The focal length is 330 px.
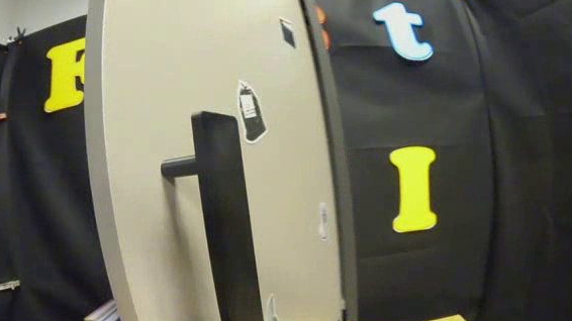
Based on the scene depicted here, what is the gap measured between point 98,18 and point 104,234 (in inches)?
4.53

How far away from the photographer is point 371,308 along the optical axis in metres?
0.966

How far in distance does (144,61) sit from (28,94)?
4.049 feet

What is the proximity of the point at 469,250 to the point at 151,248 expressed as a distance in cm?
115.6

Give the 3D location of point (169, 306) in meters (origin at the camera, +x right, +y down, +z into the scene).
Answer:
(-0.055, 0.079, 0.133)

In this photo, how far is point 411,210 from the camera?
0.994 meters

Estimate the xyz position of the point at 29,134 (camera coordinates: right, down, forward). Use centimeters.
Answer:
(-93.6, -13.2, 92.2)

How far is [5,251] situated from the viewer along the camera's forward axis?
822mm

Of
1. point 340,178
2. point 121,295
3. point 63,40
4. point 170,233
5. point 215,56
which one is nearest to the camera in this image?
point 121,295

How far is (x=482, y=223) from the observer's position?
3.244 feet

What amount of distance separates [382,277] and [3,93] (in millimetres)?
1665

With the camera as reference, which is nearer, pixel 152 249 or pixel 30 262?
pixel 152 249

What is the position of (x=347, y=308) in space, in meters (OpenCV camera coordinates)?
(0.096, 0.245, 0.428)

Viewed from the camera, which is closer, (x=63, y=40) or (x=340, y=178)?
(x=340, y=178)

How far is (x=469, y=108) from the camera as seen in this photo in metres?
1.026

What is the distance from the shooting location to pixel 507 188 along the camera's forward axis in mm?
937

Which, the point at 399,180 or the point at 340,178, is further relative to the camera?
the point at 399,180

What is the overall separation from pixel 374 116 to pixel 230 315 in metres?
0.958

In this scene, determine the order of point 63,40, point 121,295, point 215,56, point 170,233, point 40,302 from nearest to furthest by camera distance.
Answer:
point 121,295 → point 170,233 → point 215,56 → point 40,302 → point 63,40

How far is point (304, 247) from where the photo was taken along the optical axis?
30.6cm

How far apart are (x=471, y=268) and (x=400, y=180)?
0.470 meters

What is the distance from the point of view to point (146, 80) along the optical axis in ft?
0.478

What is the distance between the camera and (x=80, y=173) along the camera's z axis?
3.028 feet
